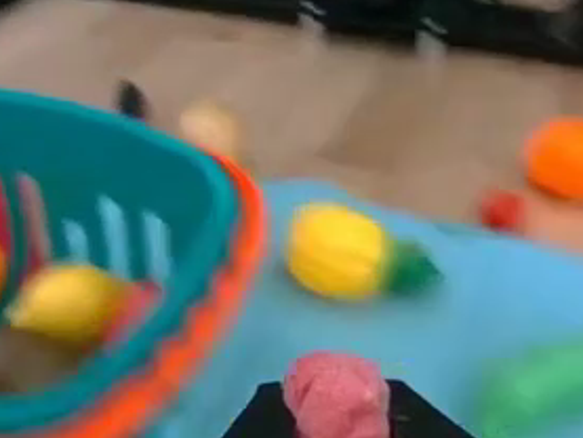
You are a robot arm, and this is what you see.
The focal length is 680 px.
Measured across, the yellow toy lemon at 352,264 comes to 0.043 m.
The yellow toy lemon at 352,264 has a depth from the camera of 0.339 m.
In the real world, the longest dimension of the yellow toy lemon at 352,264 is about 0.070 m.
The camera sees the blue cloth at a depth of 0.364 m.
